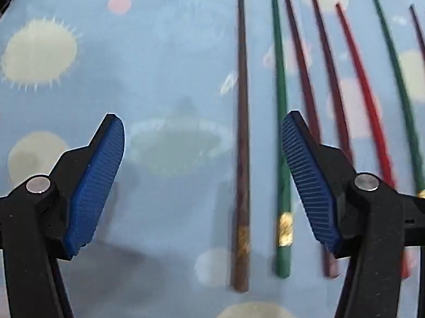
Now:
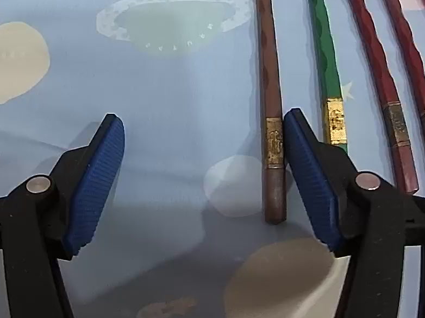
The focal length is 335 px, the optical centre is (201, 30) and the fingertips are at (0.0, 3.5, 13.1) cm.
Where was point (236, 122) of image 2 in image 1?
[217, 228]
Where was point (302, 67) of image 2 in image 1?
[266, 187]
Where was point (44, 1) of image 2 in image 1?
[66, 114]
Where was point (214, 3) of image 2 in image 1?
[204, 133]
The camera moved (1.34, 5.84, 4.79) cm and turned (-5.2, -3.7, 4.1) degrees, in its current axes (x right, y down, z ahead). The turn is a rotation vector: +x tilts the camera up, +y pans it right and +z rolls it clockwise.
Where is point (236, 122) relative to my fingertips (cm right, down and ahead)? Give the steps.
Same point in image 1: (217, 228)
Lens distortion: too large to triangulate
Depth by eye ≈ 12.4 cm
Right of the camera = (x - centre x) · depth / focal length = (236 - 201) · 12.4 / 335 = 1.3 cm
Down from the camera = (y - centre y) · depth / focal length = (122 - 30) · 12.4 / 335 = 3.4 cm
From the fingertips = (right, down, depth) - fingertips = (1.3, 3.4, 12.4) - (0.0, 3.5, 13.1) = (1.3, -0.1, -0.7) cm
Would the fingertips close on that exact spot? yes
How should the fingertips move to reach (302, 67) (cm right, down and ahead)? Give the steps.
Same point in image 1: (266, 187)
Lens distortion: too large to triangulate
Depth by eye ≈ 13.8 cm
Right of the camera ≈ 4.3 cm
Down from the camera ≈ 1.6 cm
From the fingertips = (right, down, depth) - fingertips = (4.3, 1.6, 13.8) - (0.0, 3.5, 13.1) = (4.3, -1.9, 0.7) cm
Would the fingertips close on that exact spot? maybe
